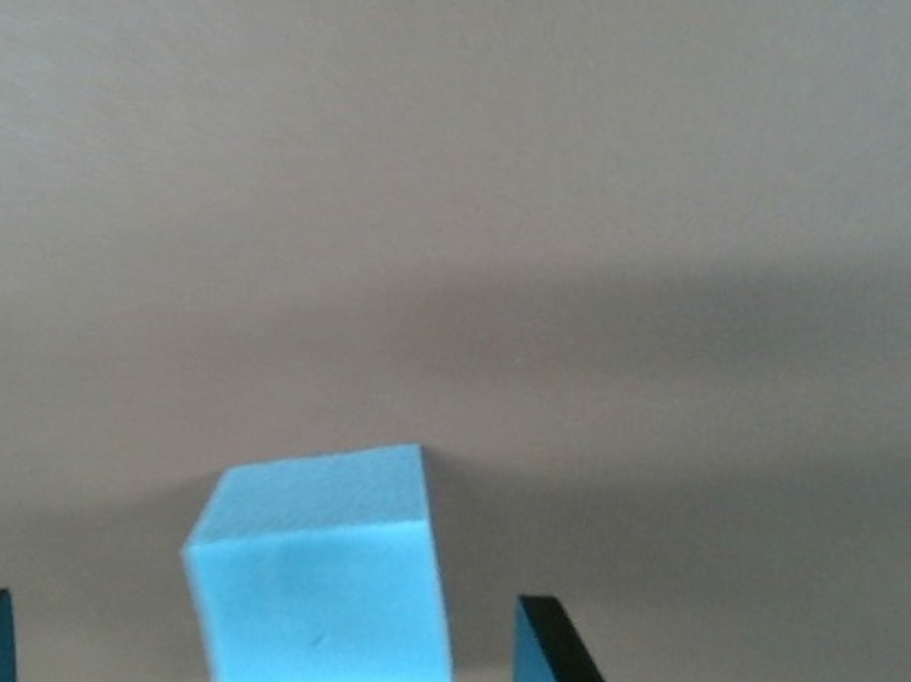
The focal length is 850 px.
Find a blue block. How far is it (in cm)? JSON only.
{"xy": [311, 553], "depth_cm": 19.6}
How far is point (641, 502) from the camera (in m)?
0.26
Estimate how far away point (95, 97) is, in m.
0.25
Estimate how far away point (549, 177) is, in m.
0.24
